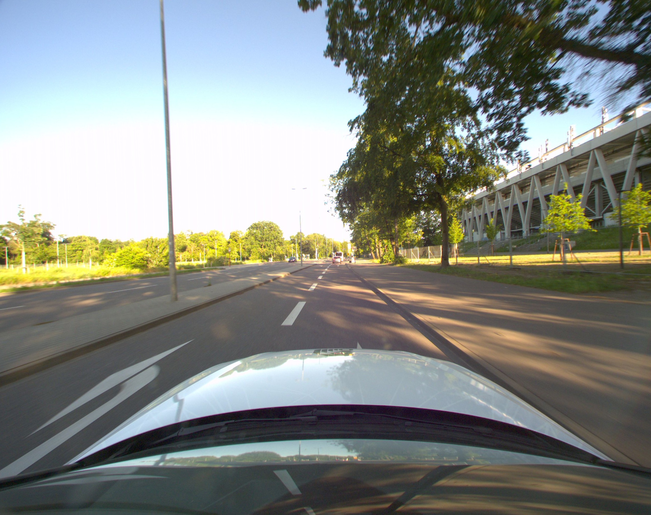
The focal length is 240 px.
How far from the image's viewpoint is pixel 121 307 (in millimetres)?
7232

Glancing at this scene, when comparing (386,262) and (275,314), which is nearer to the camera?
(275,314)

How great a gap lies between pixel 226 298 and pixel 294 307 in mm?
3378

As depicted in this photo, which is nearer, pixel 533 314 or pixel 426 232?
pixel 533 314

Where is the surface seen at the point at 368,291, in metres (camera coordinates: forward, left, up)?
(10.56, -1.67, -1.50)

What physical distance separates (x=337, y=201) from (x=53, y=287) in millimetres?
16094

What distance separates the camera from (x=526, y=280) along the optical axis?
9358 mm

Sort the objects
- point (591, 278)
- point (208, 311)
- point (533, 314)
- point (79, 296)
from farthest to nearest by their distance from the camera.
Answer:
point (79, 296), point (591, 278), point (208, 311), point (533, 314)

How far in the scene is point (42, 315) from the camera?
22.6 ft

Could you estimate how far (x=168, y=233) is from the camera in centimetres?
808

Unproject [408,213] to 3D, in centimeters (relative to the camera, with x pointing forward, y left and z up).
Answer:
(1911, -616, 332)

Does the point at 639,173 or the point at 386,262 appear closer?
the point at 386,262

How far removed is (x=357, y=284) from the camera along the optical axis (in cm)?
1336

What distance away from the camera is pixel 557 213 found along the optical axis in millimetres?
19620

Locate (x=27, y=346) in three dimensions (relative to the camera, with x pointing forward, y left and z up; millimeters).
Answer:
(3989, 4960, -1452)

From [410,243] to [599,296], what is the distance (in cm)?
6526

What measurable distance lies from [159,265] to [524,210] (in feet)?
294

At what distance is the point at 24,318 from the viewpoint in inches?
255

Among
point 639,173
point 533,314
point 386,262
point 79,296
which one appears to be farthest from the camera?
point 639,173

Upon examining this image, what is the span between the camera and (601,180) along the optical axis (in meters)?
57.2

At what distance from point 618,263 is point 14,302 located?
2787cm

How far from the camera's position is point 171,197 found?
8224mm

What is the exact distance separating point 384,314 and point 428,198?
48.9 ft
